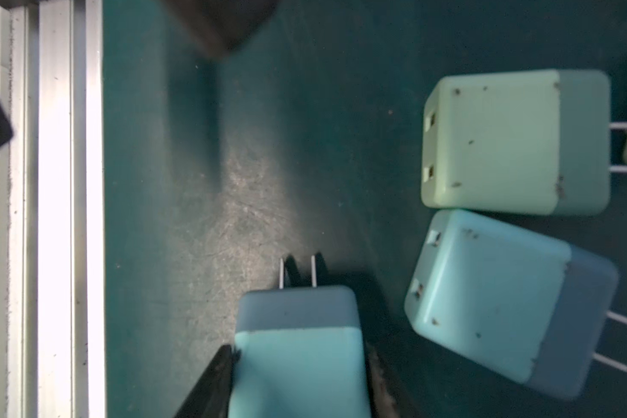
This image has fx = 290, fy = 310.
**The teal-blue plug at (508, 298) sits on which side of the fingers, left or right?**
The teal-blue plug at (508, 298)? right.

